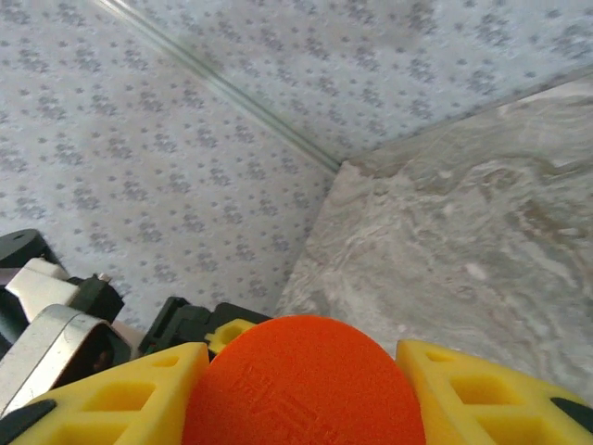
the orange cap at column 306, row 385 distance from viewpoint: 7.7 centimeters.
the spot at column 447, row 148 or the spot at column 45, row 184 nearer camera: The spot at column 447, row 148.
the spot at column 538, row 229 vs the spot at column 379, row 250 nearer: The spot at column 538, row 229.
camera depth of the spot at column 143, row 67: 73.0 centimeters.
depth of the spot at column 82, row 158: 67.5 centimeters.
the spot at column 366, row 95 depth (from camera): 64.6 centimeters.
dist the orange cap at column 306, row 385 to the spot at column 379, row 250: 51.0 centimeters.
